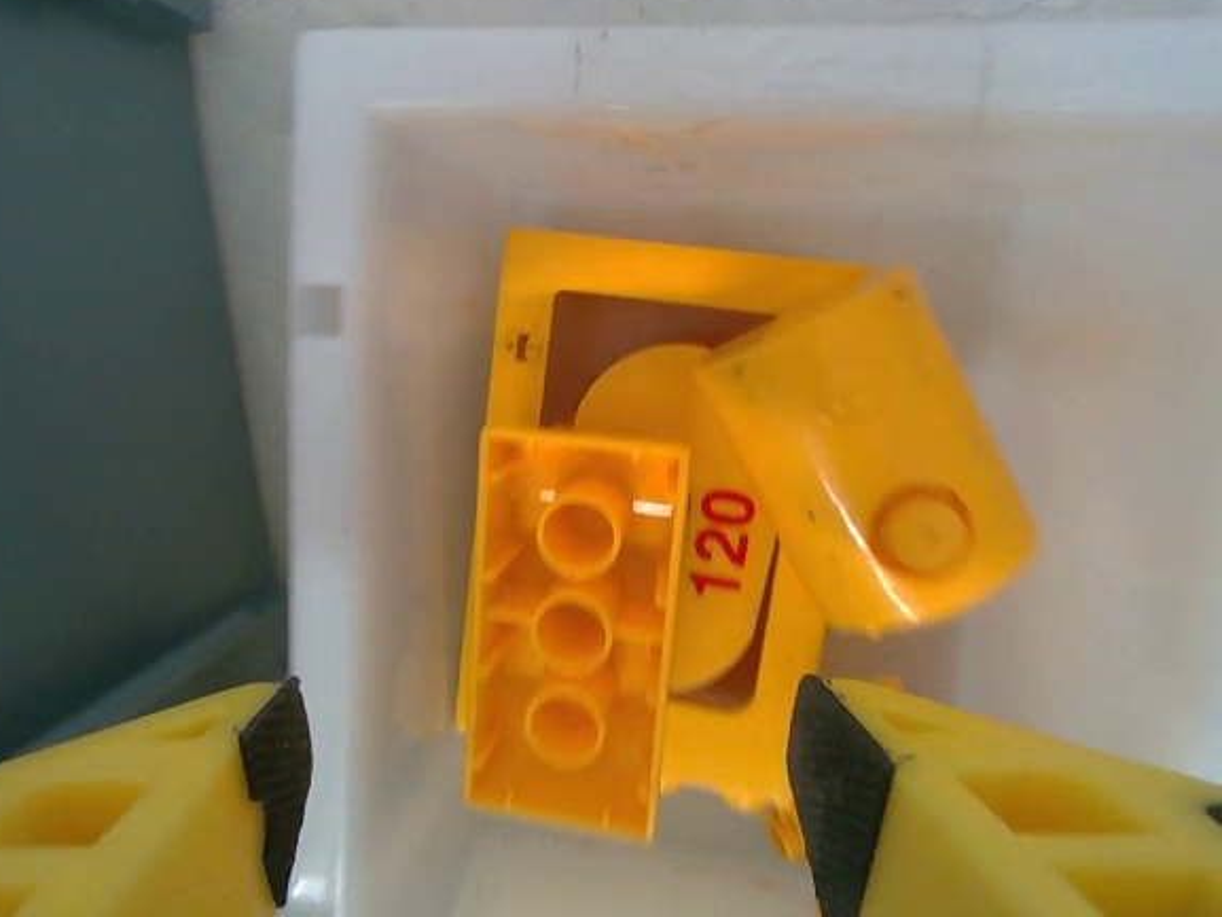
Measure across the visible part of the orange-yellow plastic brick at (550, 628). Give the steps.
True size ≈ 3.1 cm
Edge pixels: (470, 621), (669, 640)
Size in pixels = sqrt((669 - 470)^2 + (640 - 621)^2) = 200 px
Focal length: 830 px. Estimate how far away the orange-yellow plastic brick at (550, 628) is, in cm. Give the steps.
Depth = focal length * true size / size in pixels = 830 * 3.1 / 200 = 12.9 cm
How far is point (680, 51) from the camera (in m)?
0.10
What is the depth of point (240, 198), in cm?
19.2
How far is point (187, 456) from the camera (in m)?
0.17
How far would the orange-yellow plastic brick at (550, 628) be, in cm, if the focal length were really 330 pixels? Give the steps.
Depth = focal length * true size / size in pixels = 330 * 3.1 / 200 = 5.1 cm
